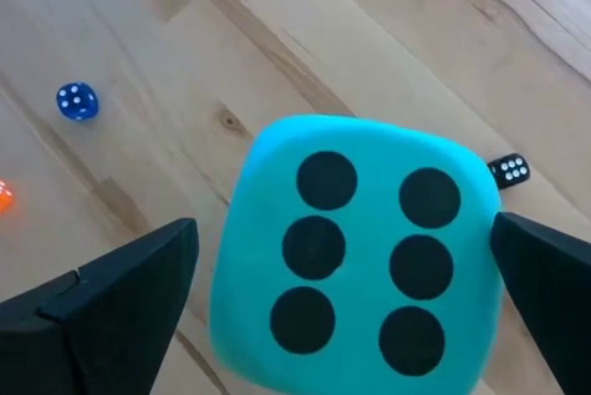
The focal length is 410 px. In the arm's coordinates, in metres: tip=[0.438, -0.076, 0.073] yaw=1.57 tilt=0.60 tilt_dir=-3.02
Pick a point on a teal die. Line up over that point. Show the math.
Teal die: pixel (355, 258)
Going straight down, the gripper lands at: (355, 239)
Error right in the picture ≈ 0.000 m
Error up in the picture ≈ -0.005 m
Picture right, in the arm's axes = (cos(yaw), sin(yaw)) = (cos(1.57), sin(1.57)) = (0.001, 1.000)
Picture up, in the arm's axes = (-sin(yaw), cos(yaw)) = (-1.000, 0.001)
Move = error right * picture right + error up * picture up = 0.000 * (0.001, 1.000) + (-0.005) * (-1.000, 0.001) = (0.005, 0.000) m
New position = tip + move = (0.438, -0.076) + (0.005, 0.000) = (0.443, -0.076) m
Length of the move = sqrt(0.005^2 + 0.000^2) = 0.005 m
Lined up before the move (within 0.02 m)? 0.005 < 0.02, so yes
